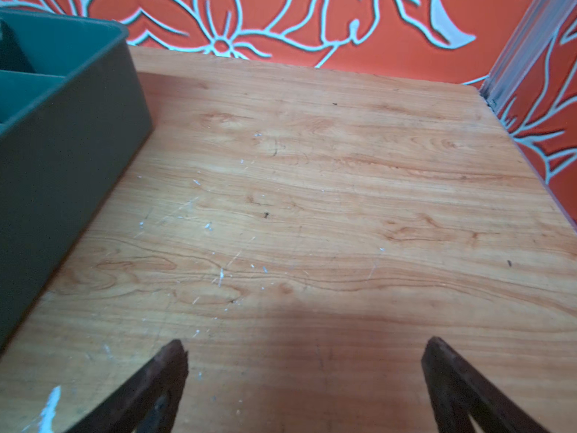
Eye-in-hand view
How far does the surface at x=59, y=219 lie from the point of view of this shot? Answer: Roughly 178 millimeters.
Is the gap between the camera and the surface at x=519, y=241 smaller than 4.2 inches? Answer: Nope.
